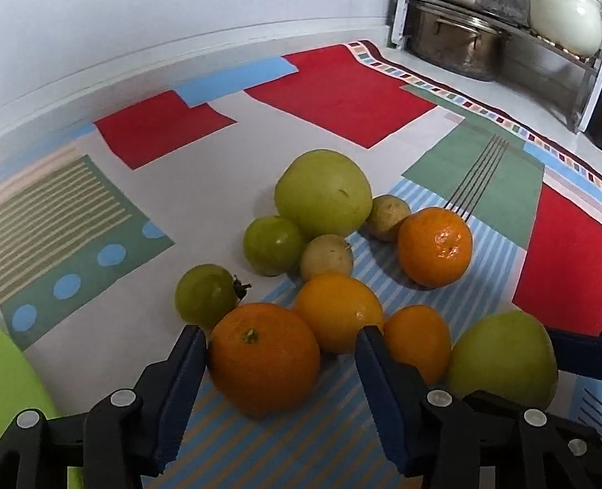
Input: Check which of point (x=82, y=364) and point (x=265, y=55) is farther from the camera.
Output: point (x=265, y=55)
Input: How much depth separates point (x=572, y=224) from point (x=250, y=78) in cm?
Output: around 10.1cm
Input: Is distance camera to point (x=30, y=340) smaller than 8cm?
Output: no
